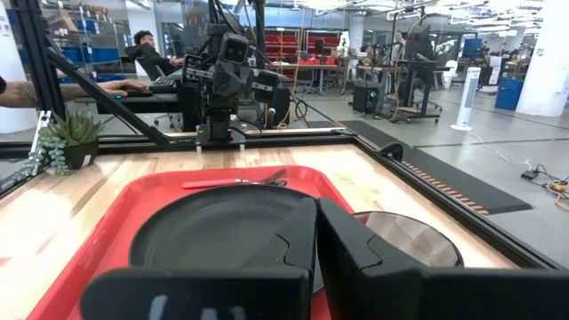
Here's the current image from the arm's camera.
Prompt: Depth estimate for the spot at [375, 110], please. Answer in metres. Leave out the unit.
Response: 5.005

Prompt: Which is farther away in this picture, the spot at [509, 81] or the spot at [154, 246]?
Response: spot at [509, 81]

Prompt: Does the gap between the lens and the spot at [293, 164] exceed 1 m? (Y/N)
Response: N.

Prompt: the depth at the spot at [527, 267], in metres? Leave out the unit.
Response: 0.343

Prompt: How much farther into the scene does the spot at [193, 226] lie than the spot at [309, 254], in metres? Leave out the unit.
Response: 0.335

